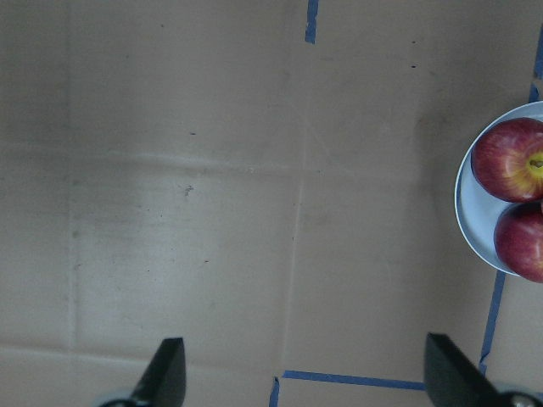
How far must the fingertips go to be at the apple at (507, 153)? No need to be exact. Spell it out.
Two hundred eighty-eight millimetres
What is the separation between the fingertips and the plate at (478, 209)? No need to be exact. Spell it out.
Three hundred twenty-eight millimetres
